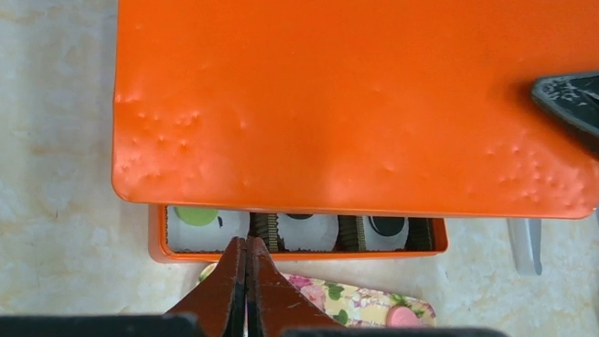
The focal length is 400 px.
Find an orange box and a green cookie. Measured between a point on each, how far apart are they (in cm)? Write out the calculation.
Orange box: pixel (164, 255), depth ~ 33.4 cm
Green cookie: pixel (198, 217), depth ~ 38.8 cm
Offset in the image plane ~ 3.7 cm
Depth offset = 38.8 - 33.4 = 5.4 cm
Total distance = sqrt(offset in the image plane**2 + depth offset**2) = sqrt(3.7**2 + 5.4**2) = 6.5 cm
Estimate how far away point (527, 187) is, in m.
0.257
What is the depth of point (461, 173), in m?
0.255
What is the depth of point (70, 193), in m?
0.352
